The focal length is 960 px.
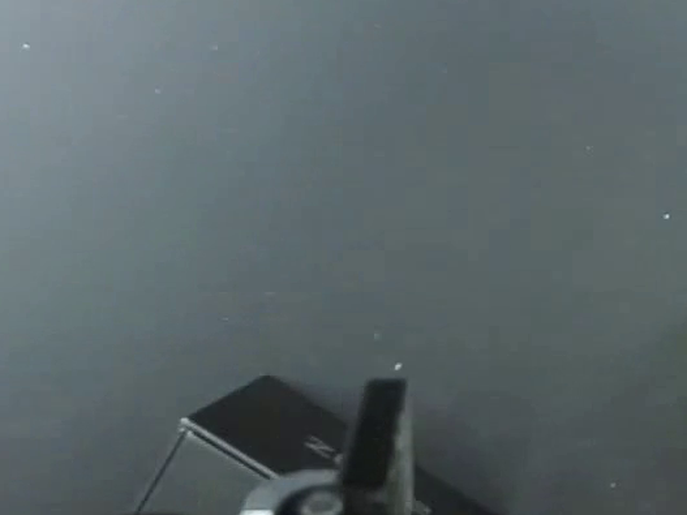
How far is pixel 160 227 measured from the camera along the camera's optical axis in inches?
13.66

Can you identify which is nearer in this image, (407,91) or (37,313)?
(407,91)

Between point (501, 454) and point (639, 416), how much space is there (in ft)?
0.163

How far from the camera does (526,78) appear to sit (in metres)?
0.318

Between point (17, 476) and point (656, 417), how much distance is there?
0.752ft

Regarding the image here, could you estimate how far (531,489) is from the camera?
32.5 centimetres

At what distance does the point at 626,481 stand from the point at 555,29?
6.15 inches

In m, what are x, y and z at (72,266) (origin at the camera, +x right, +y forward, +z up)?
(-0.093, 0.355, -0.004)

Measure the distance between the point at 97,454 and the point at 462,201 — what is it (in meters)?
0.159

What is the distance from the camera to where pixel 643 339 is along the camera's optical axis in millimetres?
315

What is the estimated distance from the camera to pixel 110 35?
13.66 inches

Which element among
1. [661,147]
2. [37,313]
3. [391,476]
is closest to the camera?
[391,476]

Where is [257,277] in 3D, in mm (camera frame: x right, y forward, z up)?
(-29, 341, -7)

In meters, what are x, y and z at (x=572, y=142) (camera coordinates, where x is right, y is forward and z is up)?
(0.077, 0.316, 0.039)

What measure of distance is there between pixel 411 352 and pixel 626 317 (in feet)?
0.247

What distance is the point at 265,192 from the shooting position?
1.111 feet

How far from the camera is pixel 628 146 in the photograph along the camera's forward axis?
1.025ft

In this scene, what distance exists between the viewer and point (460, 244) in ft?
1.069

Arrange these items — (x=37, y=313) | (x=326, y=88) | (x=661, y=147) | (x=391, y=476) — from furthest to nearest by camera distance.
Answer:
(x=37, y=313)
(x=326, y=88)
(x=661, y=147)
(x=391, y=476)

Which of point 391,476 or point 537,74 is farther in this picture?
point 537,74

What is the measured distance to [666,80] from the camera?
1.013 feet

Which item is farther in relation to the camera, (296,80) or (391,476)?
(296,80)
